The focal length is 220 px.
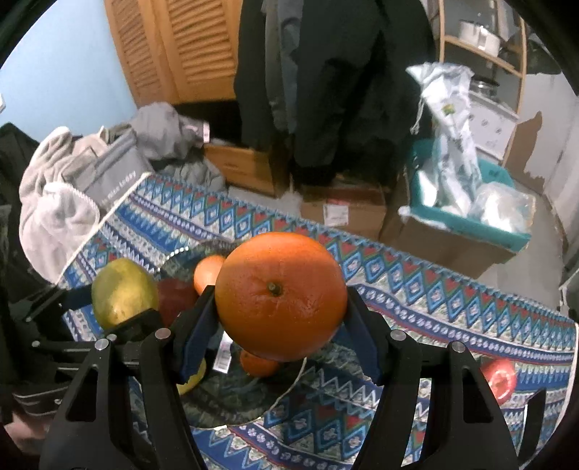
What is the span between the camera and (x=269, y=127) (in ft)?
1.77

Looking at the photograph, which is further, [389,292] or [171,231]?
[171,231]

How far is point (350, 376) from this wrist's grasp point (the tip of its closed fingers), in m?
0.15

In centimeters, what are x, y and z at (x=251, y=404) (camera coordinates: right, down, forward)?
(-3.2, 19.5, 20.0)

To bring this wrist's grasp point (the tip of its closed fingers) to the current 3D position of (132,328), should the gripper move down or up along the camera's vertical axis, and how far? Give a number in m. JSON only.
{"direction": "down", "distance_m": 0.026}

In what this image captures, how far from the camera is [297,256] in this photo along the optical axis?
0.10 meters

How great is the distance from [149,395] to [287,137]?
0.60m

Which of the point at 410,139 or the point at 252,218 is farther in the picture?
the point at 410,139

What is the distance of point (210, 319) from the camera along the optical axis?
96 millimetres

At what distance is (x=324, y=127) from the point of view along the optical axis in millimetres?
443

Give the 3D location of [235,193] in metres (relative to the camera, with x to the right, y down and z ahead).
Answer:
(-0.194, -0.177, 0.959)

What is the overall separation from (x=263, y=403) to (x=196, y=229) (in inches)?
11.60

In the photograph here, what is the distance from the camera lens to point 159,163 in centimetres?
71.1

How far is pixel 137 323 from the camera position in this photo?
11.9 cm

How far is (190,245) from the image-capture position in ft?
1.18

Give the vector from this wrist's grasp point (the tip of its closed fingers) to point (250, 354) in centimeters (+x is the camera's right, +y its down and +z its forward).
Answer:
(-3.2, 8.8, 7.5)

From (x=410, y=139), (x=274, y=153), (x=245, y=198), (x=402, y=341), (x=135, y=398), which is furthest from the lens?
(x=245, y=198)

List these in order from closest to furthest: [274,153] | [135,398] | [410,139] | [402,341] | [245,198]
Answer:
1. [402,341]
2. [135,398]
3. [410,139]
4. [274,153]
5. [245,198]

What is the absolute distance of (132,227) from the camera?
0.40 metres

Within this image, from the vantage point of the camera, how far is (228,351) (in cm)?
24.7

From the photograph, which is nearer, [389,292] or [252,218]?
[389,292]

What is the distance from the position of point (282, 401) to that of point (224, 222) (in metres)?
0.28

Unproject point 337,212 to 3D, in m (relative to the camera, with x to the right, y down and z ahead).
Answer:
(0.172, -0.064, 0.652)

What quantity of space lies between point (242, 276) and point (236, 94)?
584 millimetres

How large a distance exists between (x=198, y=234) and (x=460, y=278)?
0.42 m

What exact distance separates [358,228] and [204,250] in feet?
1.66

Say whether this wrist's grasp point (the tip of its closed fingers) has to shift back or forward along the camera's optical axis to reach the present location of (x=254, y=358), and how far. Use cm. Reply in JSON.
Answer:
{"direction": "forward", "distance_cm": 7.2}
